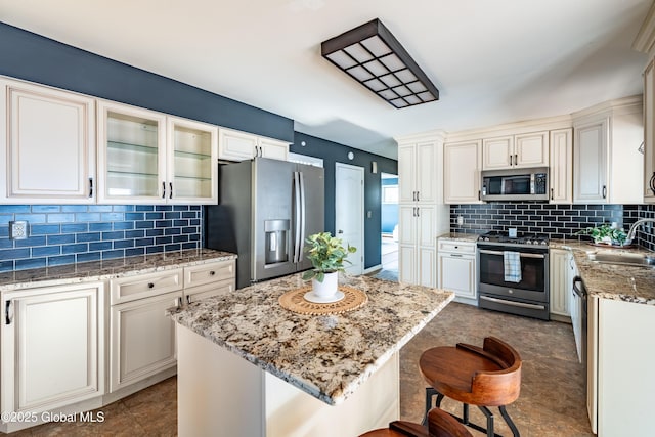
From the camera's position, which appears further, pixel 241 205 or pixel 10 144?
pixel 241 205

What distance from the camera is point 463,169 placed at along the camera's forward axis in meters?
4.20

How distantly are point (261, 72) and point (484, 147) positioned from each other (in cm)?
316

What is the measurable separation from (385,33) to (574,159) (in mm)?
3048

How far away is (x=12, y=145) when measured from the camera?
1.83 meters

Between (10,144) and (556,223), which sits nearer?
(10,144)

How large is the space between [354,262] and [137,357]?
3.84m

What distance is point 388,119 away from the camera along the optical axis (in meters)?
3.64

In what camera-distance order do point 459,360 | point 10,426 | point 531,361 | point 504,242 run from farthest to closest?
point 504,242 > point 531,361 > point 10,426 > point 459,360

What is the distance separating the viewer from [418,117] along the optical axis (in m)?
3.57

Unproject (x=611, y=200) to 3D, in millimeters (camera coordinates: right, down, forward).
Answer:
(2991, -194, 3078)

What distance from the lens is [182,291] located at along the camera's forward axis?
2332mm

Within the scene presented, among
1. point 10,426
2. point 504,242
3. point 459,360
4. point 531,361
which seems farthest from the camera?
point 504,242

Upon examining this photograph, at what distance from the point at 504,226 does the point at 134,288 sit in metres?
4.49

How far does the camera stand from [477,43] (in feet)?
6.56

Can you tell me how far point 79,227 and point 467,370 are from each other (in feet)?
9.28

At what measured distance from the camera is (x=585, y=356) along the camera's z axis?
1911 millimetres

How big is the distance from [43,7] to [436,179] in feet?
13.6

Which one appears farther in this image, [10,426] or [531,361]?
[531,361]

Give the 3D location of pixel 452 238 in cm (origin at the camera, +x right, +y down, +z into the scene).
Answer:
(175, 29, 408)

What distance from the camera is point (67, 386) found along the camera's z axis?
1.85 m

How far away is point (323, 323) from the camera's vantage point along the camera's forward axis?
116 centimetres

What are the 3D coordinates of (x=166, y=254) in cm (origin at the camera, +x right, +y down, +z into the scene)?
(-148, 33, 269)
